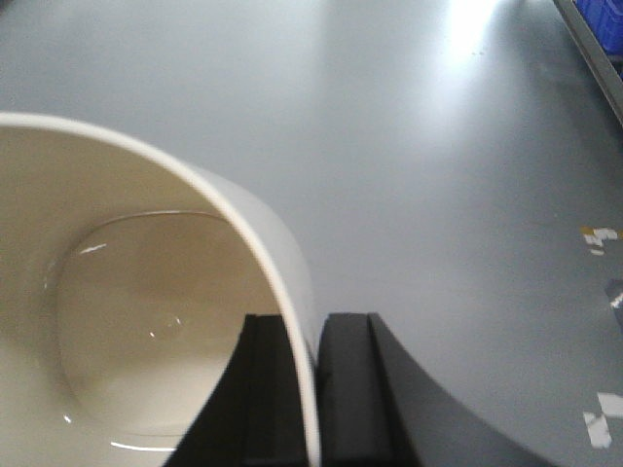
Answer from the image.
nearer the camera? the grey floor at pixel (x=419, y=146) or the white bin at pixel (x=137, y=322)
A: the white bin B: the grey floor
A: the white bin
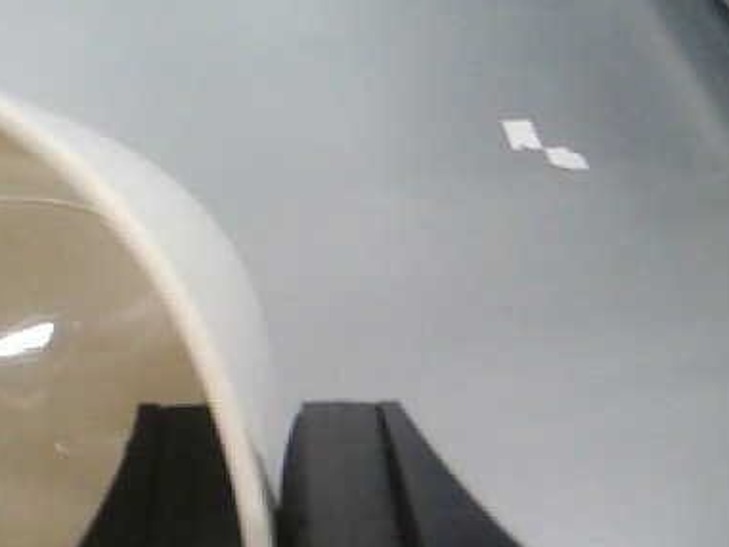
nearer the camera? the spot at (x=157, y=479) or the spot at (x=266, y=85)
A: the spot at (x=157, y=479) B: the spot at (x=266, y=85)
A: the spot at (x=157, y=479)
